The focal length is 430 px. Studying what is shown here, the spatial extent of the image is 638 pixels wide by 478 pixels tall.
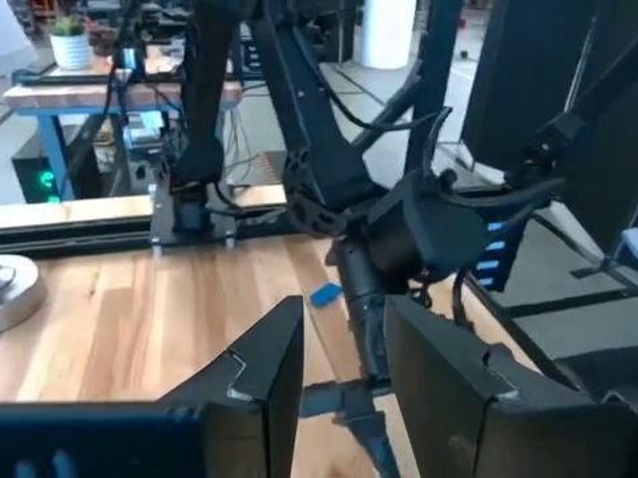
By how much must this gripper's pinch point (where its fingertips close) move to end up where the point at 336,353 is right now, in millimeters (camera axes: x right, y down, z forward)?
(12, 109, 374)

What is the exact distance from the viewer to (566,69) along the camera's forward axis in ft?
8.199

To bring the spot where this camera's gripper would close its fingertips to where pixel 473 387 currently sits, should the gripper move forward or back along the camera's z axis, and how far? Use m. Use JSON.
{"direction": "back", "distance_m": 0.046}

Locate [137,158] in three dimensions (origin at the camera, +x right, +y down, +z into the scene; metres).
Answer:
(-1.057, -0.468, 2.485)

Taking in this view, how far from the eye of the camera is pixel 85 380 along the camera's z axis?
0.438 m

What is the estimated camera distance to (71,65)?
1.708 meters

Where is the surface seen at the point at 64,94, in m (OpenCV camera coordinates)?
(-0.854, -0.484, 1.422)

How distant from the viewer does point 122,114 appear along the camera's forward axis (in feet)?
4.885

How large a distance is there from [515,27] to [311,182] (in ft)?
9.139

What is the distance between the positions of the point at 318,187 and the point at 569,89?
275.7 cm

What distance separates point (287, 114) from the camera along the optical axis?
366mm

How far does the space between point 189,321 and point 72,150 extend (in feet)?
4.818

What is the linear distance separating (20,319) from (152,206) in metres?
0.278

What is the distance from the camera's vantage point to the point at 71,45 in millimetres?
1684

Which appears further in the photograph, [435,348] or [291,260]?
[291,260]

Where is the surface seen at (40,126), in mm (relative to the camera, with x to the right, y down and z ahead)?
(-958, -386, 1456)

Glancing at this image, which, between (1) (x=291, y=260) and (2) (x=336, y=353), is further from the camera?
(1) (x=291, y=260)

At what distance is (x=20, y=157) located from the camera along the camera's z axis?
1.832 metres

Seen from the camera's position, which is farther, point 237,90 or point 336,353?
point 237,90

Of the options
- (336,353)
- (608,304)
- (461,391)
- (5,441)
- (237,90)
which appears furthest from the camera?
(608,304)

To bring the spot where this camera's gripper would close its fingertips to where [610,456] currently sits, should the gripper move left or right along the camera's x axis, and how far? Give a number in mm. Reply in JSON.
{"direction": "right", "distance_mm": 18}

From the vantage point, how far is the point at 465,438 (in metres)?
0.066

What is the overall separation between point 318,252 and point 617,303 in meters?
1.886

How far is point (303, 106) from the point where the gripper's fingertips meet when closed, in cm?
28.3

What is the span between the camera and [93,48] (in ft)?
5.886

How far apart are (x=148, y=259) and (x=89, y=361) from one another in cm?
19.5

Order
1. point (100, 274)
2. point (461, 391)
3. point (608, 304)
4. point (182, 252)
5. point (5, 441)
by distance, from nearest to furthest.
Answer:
point (5, 441)
point (461, 391)
point (100, 274)
point (182, 252)
point (608, 304)
